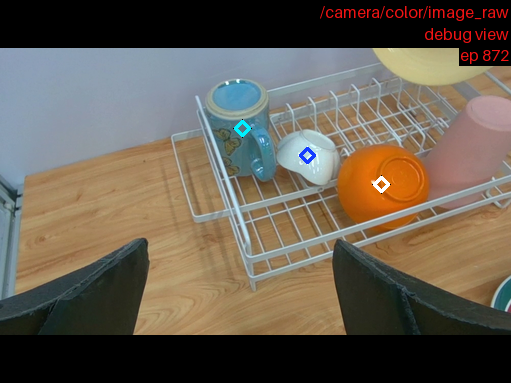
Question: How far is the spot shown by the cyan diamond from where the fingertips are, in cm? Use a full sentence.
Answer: The spot shown by the cyan diamond is located 30.4 cm from the end effector's fingertips.

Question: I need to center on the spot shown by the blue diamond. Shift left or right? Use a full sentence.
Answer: From the hand's current position, the spot shown by the blue diamond is to the right.

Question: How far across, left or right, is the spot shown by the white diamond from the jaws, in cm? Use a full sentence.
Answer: The off-center distance of the spot shown by the white diamond from the gripper centerline is 16.3 cm right.

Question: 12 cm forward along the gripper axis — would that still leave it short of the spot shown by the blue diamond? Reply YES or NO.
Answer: YES

